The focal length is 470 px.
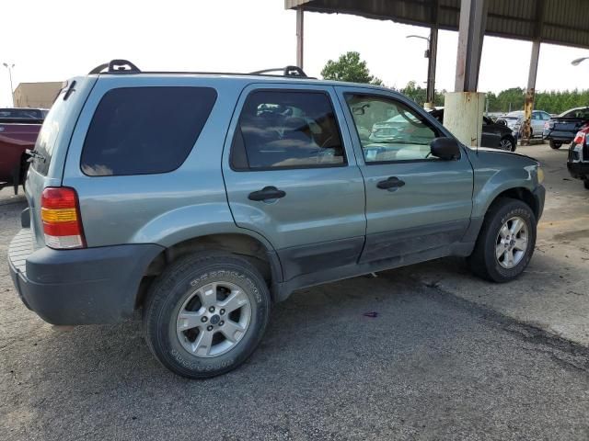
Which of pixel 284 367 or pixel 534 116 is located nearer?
pixel 284 367

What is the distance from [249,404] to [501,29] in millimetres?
22539

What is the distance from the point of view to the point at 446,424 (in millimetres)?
2484

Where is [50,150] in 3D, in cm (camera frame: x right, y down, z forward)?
(-139, -40, 267)

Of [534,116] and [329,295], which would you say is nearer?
[329,295]

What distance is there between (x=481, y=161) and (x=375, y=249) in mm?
1361

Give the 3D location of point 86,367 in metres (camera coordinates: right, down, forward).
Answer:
(-1.37, 0.97, 3.10)

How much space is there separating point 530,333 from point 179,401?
2.53m

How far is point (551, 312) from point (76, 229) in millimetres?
3572

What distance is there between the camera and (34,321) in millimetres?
3777

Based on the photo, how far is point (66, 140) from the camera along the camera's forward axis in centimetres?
254

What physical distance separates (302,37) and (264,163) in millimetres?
13611

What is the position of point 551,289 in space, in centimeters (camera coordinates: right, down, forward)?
(235, 64, 430)

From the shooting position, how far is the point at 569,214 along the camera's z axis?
289 inches

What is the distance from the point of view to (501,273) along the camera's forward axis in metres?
4.40

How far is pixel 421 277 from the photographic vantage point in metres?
4.70

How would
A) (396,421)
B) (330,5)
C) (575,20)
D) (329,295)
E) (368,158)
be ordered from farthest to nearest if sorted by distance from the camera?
(575,20) → (330,5) → (329,295) → (368,158) → (396,421)

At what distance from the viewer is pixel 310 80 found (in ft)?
11.1

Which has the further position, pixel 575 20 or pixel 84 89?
pixel 575 20

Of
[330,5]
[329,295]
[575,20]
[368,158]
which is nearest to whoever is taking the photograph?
[368,158]

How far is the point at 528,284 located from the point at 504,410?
2172 millimetres

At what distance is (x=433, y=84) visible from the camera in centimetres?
2009

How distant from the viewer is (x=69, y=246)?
252 centimetres
